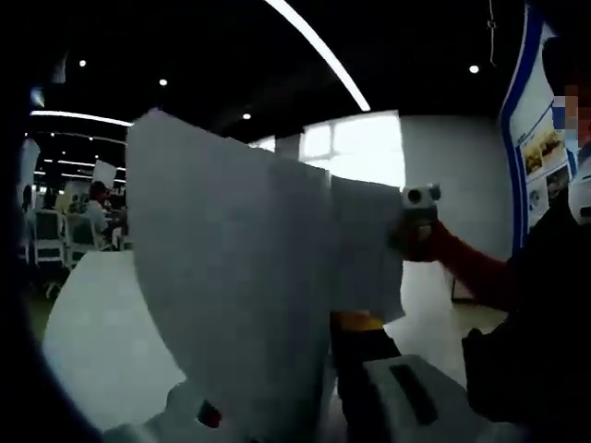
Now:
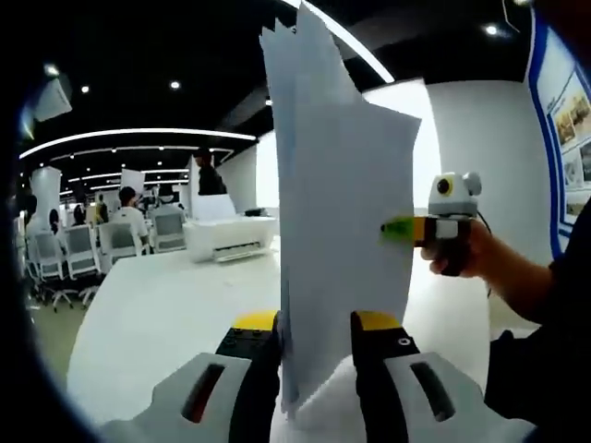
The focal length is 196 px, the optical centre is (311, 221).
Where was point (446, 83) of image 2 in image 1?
[419, 116]
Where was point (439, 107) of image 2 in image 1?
[410, 136]
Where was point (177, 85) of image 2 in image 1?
[165, 83]
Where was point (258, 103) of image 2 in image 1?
[235, 116]
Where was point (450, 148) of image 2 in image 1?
[416, 176]
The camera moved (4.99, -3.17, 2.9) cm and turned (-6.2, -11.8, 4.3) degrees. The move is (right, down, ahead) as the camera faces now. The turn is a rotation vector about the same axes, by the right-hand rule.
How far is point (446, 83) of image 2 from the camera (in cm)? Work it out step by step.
In image 1: (419, 116)
Lens distortion: too large to triangulate
Estimated depth: about 157.5 cm
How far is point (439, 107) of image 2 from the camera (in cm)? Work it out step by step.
In image 1: (410, 136)
Lens distortion: too large to triangulate
Estimated depth: about 175.7 cm
